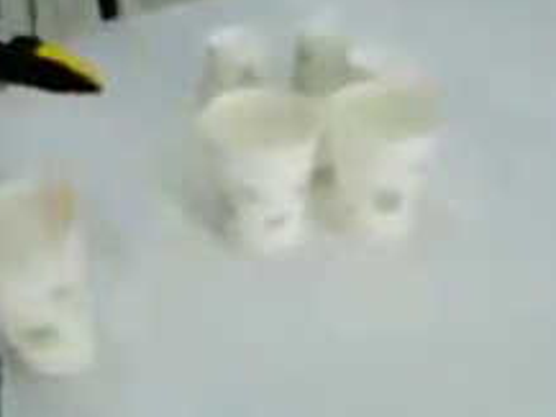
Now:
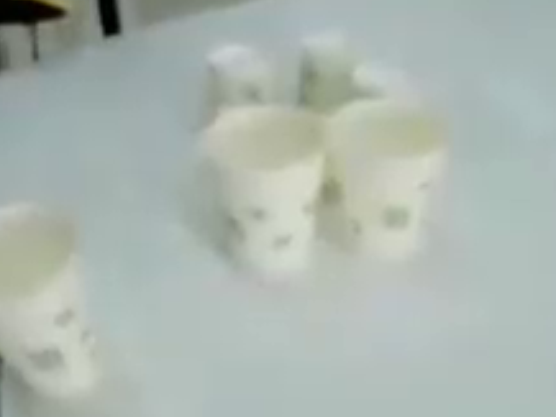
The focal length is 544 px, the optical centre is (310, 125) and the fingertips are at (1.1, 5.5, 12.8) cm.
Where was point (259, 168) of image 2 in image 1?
[253, 149]
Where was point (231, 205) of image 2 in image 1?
[226, 186]
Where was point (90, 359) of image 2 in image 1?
[85, 335]
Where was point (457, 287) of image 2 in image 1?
[449, 271]
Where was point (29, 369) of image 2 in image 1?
[24, 346]
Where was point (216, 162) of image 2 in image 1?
[211, 143]
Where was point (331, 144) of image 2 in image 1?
[325, 127]
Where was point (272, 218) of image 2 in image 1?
[266, 199]
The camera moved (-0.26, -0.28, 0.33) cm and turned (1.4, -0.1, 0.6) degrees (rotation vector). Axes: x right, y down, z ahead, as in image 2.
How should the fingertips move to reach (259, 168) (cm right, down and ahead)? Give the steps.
Same point in image 1: (253, 149)
Lens distortion: small
Corrected for the turn = (253, 149) rotated by (-1.4, 0.1, -0.6) degrees = (254, 163)
Shift in x = 254 - 259 = -5 px, too small to triangulate
Estimated depth ≈ 30.4 cm
Right of the camera = (x - centre x) * depth / focal length = (259 - 310) * 30.4 / 544 = -2.8 cm
Down from the camera = (y - centre y) * depth / focal length = (168 - 125) * 30.4 / 544 = 2.4 cm
Offset = (right, down, depth) - fingertips = (-2.8, 2.4, 30.4) - (1.1, 5.5, 12.8) = (-3.9, -3.1, 17.6) cm
If I closed now, would that point be between the fingertips? no
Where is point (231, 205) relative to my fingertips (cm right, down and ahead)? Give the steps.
Same point in image 1: (226, 186)
Lens distortion: small
Corrected for the turn = (226, 186) rotated by (-1.4, 0.1, -0.6) degrees = (227, 200)
Shift in y = 200 - 205 = -5 px, too small to triangulate
Estimated depth ≈ 31.4 cm
Right of the camera = (x - centre x) * depth / focal length = (231 - 310) * 31.4 / 544 = -4.6 cm
Down from the camera = (y - centre y) * depth / focal length = (205 - 125) * 31.4 / 544 = 4.6 cm
Offset = (right, down, depth) - fingertips = (-4.6, 4.6, 31.4) - (1.1, 5.5, 12.8) = (-5.7, -0.9, 18.6) cm
If I closed now, would that point be between the fingertips? no
